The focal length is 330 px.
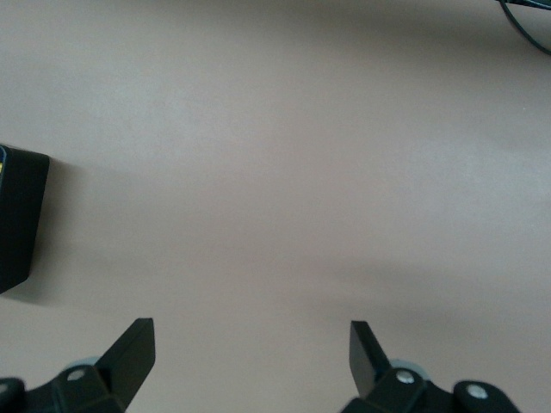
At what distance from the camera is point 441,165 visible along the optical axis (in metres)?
0.548

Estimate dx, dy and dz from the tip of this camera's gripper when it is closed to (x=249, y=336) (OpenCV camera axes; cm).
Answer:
(-3.8, 16.3, 41.0)

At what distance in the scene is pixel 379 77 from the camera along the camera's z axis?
0.537 m

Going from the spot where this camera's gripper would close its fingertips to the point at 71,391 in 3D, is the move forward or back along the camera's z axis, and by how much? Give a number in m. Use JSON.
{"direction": "back", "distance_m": 0.066}

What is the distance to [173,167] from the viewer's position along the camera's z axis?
552 millimetres

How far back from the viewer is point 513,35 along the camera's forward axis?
0.531 metres

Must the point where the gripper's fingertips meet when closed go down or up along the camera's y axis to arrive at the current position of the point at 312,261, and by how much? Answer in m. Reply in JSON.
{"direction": "down", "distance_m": 0.030}

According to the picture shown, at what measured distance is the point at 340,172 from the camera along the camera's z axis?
0.550m

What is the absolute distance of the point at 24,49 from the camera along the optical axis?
53.8 cm

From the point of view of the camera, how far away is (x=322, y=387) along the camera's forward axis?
580 mm

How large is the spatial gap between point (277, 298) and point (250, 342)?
3.58 inches

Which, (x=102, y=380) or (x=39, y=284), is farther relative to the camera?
(x=39, y=284)

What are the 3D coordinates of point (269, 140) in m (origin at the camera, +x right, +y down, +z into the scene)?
(-0.013, -0.110, 0.547)

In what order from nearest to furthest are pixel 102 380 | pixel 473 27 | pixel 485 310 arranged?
pixel 102 380
pixel 473 27
pixel 485 310

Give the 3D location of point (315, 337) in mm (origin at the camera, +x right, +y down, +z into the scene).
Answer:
(65, 224, 573)

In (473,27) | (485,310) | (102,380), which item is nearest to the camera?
(102,380)

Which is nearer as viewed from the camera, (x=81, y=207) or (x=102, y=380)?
(x=102, y=380)

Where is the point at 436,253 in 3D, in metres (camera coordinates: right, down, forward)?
(0.269, 0.077, 0.559)

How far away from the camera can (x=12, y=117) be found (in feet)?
1.791

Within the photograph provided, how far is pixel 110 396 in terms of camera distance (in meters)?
0.089

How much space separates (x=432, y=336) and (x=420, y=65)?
1.496 feet

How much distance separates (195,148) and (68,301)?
1.136 ft

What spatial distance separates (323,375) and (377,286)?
0.603 ft

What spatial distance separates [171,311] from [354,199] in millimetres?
364

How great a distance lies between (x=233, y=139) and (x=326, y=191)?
0.175 m

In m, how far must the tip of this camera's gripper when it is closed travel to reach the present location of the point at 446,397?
0.088

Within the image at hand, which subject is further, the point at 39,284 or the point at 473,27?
the point at 39,284
